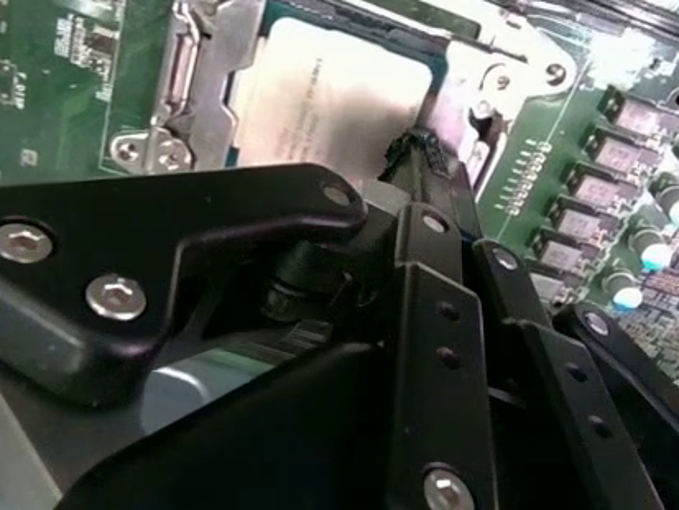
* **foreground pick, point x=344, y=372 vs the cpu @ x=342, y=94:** point x=344, y=372
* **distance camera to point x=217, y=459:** 6.8cm
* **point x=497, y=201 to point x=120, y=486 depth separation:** 11.0cm
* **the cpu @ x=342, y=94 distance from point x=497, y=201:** 5.2cm
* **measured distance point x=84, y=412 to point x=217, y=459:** 1.8cm
